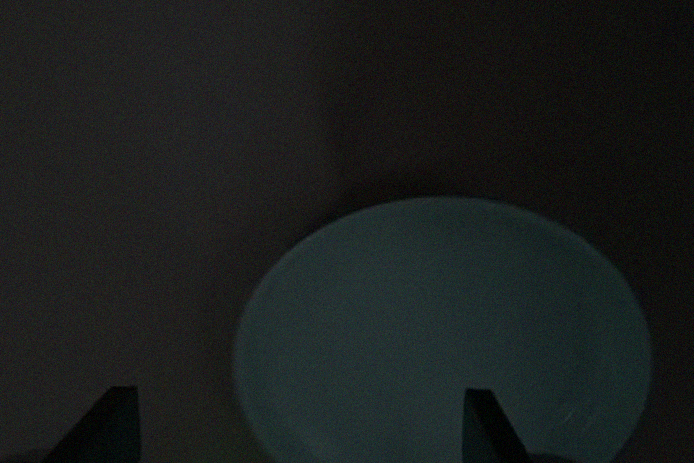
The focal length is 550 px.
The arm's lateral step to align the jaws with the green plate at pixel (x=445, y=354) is 0.065 m to the right.
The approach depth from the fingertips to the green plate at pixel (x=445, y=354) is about 0.131 m.
